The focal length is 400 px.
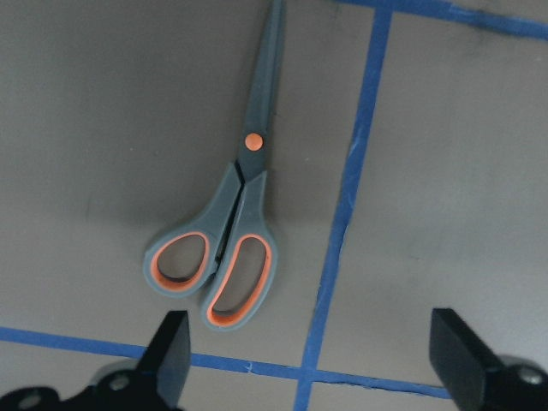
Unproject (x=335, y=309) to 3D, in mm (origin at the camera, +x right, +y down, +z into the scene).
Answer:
(37, 67, 254)

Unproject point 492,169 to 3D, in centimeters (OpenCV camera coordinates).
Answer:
(12.9, -2.1, 23.7)

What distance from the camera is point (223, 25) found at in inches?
8.62

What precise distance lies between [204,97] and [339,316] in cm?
15.9

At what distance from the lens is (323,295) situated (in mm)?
252

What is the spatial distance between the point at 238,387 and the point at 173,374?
0.152 metres

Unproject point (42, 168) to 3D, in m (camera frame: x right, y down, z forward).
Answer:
(-0.138, -0.021, 0.232)

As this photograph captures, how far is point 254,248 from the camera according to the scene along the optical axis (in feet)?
0.800

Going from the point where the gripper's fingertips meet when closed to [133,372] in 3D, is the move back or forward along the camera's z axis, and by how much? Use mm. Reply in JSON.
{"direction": "back", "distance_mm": 53}

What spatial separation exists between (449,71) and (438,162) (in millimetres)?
52

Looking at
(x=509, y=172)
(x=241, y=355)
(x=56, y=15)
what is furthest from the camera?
(x=241, y=355)

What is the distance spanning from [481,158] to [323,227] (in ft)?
0.336

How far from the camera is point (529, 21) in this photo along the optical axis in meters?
0.220

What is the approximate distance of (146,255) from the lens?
0.783 ft

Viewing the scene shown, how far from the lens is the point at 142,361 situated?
0.372ft

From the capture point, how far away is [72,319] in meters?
0.250

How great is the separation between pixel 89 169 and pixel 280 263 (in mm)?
127

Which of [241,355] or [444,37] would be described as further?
[241,355]

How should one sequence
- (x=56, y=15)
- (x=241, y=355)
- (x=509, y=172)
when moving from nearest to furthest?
(x=56, y=15)
(x=509, y=172)
(x=241, y=355)

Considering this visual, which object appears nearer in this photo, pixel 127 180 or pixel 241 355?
pixel 127 180

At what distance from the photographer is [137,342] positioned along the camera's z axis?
0.833 ft

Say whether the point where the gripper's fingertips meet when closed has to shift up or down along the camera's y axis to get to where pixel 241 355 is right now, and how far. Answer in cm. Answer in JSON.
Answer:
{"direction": "down", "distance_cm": 4.0}

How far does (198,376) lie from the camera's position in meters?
0.260

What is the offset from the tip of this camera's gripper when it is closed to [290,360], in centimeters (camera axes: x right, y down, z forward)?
(-0.3, 4.4, 9.9)

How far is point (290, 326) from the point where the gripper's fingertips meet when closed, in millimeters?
97
